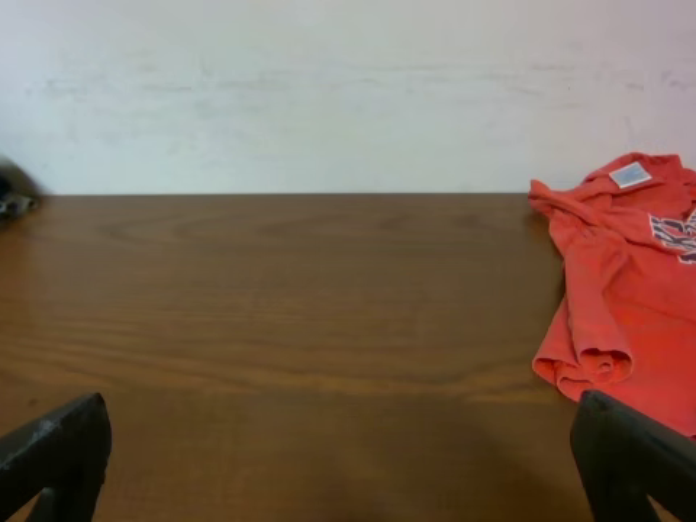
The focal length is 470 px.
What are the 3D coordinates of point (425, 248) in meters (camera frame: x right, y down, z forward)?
(0.080, -0.013, 0.491)

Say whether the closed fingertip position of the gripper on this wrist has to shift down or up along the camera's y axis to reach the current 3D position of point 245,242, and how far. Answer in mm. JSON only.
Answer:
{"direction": "up", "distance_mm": 54}

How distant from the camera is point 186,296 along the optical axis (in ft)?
1.400

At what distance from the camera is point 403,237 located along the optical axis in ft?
1.689

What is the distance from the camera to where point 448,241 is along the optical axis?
1.648 ft

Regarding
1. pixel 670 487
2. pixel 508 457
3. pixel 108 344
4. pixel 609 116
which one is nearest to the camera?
pixel 670 487

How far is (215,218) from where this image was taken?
1.868 ft

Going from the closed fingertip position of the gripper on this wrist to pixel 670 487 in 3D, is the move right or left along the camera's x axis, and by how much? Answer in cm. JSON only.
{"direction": "right", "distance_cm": 5.0}

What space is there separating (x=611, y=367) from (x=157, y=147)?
0.562 meters

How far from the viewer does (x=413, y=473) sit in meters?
0.270

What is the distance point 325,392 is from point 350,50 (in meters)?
0.391

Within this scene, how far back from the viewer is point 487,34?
1.687 ft

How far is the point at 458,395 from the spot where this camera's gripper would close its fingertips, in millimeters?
244

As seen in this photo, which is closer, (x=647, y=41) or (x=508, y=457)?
(x=508, y=457)

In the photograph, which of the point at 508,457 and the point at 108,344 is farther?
the point at 108,344

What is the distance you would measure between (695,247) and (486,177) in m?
0.234

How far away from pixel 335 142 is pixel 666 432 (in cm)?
54.6

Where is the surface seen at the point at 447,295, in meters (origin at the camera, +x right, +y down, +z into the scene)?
(0.087, 0.030, 0.418)

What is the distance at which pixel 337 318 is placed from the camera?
0.393 metres

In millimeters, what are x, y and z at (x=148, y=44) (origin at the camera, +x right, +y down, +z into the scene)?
(-235, -255, 544)

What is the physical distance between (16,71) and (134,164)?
0.173 metres

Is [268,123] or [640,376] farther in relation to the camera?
[268,123]

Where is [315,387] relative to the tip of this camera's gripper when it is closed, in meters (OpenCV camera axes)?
(-0.021, 0.054, 0.233)

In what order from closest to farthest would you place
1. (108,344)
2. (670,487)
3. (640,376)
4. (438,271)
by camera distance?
(670,487)
(640,376)
(108,344)
(438,271)

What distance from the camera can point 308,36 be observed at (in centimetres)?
52.8

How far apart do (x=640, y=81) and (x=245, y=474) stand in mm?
565

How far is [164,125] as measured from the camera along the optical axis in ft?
1.946
